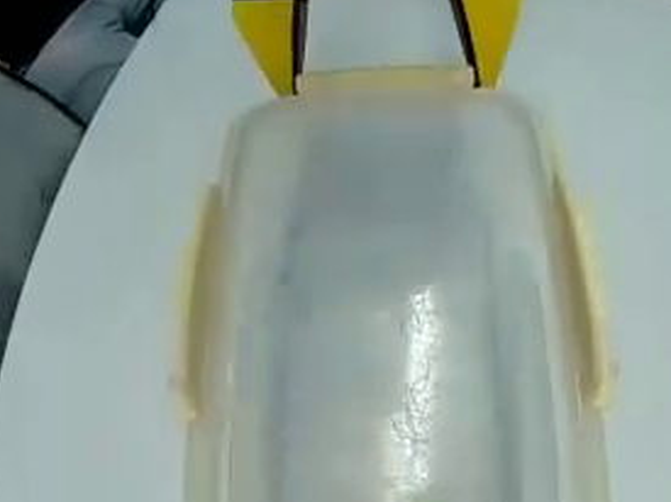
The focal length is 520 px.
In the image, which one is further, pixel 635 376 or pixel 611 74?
pixel 611 74

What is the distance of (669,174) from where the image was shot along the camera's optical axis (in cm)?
28.9

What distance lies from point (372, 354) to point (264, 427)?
1.98 inches

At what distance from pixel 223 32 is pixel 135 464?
348mm

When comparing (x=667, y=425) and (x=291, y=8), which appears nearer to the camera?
(x=291, y=8)

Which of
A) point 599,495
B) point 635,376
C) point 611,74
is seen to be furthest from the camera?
point 611,74

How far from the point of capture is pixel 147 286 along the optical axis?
27.4 cm

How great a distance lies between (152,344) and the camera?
0.833 feet

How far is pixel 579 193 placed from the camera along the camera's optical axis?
28.1 centimetres

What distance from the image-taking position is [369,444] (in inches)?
6.98

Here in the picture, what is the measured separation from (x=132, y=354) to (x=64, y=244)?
104 millimetres

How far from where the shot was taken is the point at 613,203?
27.6 centimetres

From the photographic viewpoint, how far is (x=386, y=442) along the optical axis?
0.580ft

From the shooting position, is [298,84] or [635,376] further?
[635,376]

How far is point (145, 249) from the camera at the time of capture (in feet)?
0.947

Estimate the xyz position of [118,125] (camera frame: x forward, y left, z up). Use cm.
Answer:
(35.9, 16.2, 10.4)

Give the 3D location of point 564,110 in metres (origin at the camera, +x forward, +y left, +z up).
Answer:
(0.323, -0.151, 0.106)

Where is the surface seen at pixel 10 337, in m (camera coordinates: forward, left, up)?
(0.270, 0.201, -0.038)

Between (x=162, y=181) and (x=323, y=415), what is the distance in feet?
0.660

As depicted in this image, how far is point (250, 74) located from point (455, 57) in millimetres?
148

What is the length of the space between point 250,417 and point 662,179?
0.288 metres

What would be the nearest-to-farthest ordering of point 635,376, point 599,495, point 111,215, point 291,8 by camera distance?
point 291,8
point 599,495
point 635,376
point 111,215

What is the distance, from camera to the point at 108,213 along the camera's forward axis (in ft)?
1.016
